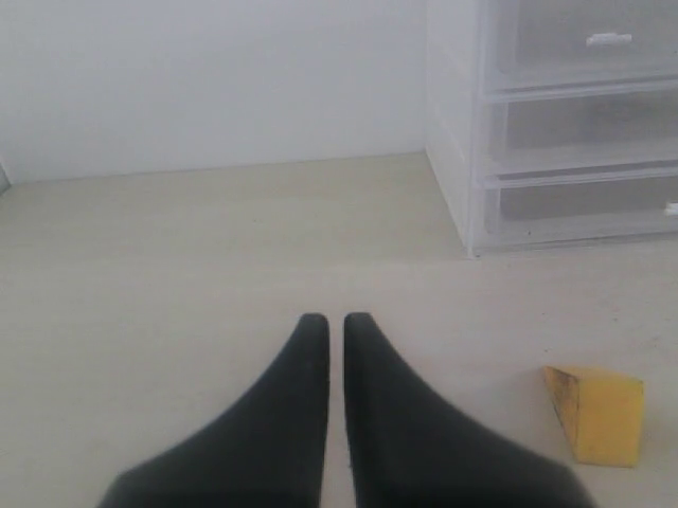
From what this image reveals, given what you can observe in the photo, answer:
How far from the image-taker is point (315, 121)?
0.633 meters

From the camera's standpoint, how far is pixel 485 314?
0.395 m

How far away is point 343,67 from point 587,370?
16.43 inches

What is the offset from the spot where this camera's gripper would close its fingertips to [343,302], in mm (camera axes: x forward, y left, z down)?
(301, -4, 26)

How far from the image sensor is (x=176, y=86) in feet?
2.001

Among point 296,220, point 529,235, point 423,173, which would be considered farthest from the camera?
point 423,173

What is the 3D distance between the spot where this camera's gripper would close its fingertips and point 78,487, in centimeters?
25.8

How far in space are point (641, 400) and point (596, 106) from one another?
22.5cm

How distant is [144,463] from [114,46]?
0.460 metres

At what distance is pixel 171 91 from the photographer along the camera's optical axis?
61.3 centimetres

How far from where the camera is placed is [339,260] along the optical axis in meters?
0.470

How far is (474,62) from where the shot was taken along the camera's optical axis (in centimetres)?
39.4

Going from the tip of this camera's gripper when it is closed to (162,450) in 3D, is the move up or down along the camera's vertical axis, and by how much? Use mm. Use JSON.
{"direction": "down", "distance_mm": 100}

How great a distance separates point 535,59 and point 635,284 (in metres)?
0.190

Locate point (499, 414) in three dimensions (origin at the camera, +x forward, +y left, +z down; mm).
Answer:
(319, -98, 112)

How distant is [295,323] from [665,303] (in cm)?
27.7

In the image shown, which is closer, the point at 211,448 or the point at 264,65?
the point at 211,448

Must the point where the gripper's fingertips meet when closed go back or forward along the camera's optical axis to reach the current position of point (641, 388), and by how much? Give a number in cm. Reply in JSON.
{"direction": "forward", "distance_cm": 15.8}

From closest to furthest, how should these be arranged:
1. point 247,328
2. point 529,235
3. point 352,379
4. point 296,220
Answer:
1. point 352,379
2. point 247,328
3. point 529,235
4. point 296,220

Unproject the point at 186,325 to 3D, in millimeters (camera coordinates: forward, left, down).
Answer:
(411, 118, 75)

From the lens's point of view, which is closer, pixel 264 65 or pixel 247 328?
pixel 247 328

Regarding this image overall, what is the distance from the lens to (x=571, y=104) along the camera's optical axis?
0.401 m

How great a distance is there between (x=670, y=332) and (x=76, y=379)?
41.5cm

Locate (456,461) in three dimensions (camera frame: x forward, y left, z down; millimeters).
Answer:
(59, -13, 26)

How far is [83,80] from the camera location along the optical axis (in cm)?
60.5

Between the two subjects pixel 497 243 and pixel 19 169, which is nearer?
pixel 497 243

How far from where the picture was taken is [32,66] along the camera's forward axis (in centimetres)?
59.6
